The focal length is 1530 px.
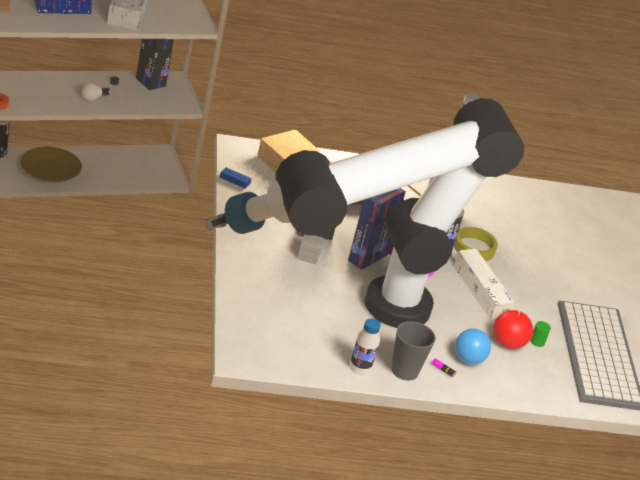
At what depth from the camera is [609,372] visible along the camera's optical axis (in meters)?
3.023

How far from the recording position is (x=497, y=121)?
2815 mm

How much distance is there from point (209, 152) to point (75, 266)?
2.638 ft

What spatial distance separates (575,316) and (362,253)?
0.457 m

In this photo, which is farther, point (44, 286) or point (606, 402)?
point (44, 286)

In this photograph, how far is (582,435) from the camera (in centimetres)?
434.0

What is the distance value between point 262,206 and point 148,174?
2.250 metres

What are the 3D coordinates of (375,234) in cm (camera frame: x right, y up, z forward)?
(11.3, 1.1, 311.9)

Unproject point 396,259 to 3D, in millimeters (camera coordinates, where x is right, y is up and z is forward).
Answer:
(149, -38, 2981)

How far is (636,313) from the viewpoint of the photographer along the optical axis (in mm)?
3227

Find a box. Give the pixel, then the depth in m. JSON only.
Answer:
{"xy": [373, 229], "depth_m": 3.099}

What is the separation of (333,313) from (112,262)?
65.05 inches

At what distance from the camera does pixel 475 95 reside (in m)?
3.218

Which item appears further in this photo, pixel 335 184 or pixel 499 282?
pixel 499 282

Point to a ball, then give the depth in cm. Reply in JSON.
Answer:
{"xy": [473, 346], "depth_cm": 293.5}

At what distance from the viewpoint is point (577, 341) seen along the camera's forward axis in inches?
121.27

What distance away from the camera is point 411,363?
2.871m

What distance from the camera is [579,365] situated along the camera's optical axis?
3.019m

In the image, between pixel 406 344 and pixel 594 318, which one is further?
pixel 594 318
